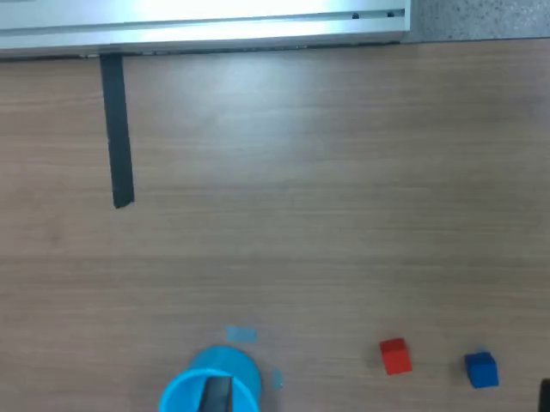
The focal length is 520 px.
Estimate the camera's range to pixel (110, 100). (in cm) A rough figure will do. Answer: 55 centimetres.
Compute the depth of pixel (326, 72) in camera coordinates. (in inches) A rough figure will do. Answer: 20 inches.
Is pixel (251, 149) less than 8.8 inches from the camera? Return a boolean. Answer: False
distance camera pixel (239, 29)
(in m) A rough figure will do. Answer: 0.47 metres.
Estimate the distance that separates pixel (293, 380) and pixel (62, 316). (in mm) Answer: 269 millimetres.
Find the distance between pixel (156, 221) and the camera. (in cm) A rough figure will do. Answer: 57 centimetres.
